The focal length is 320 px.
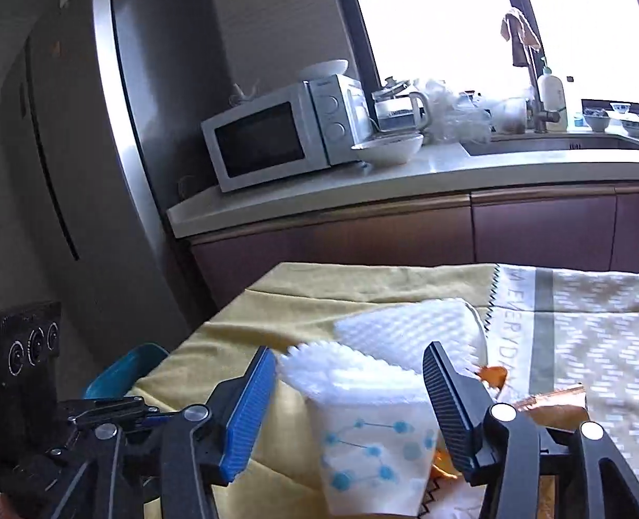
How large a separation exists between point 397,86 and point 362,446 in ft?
3.51

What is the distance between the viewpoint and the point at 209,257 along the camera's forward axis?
0.84m

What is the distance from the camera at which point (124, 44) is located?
25.23 inches

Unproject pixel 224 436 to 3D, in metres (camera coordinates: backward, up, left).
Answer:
(-0.072, -0.045, 0.026)

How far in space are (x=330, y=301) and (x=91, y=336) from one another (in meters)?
1.35

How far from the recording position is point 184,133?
90.8cm

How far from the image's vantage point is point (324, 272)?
0.49 metres

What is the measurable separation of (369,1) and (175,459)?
1.42m

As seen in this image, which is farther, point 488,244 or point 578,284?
point 488,244

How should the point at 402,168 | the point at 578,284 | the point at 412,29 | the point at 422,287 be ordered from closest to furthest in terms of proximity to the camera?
1. the point at 578,284
2. the point at 422,287
3. the point at 402,168
4. the point at 412,29

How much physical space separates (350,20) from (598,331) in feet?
4.13

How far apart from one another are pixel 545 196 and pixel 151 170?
0.96 meters

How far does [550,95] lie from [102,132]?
4.452 ft

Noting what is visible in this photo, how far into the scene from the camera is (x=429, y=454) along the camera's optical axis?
6.09 inches

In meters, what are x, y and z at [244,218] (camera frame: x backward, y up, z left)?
(-0.749, 0.098, 0.179)

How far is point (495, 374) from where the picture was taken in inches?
8.10

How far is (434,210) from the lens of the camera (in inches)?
23.61

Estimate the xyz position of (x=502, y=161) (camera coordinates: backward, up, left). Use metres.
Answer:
(-0.546, 0.201, -0.361)

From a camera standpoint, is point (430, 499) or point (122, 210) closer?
point (430, 499)

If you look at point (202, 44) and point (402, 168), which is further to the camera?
point (202, 44)

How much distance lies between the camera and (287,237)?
28.91 inches

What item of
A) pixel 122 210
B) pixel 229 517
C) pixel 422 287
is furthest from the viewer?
pixel 122 210

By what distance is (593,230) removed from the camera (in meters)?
0.49
